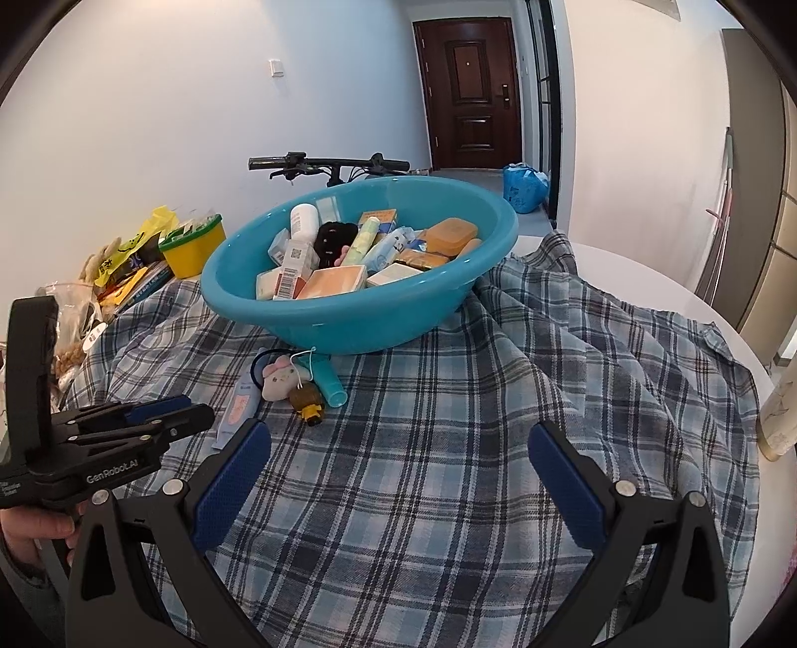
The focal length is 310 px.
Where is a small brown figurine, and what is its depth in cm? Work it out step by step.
Pixel: (305, 399)
Edge pixels: (297, 386), (321, 420)
Size in the image = √((321 - 297)² + (420 - 386)²) = 42 px
Physical size ≈ 3.4 cm
Distance from the camera = focal length × physical size / size in the image = 310 × 3.4 / 42 = 25.1 cm
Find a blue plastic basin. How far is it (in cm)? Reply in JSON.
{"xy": [374, 309], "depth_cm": 18.9}
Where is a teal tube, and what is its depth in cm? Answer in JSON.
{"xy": [325, 377], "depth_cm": 25.4}
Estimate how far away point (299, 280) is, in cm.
27.8
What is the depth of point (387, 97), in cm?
203.7
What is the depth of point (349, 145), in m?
1.64
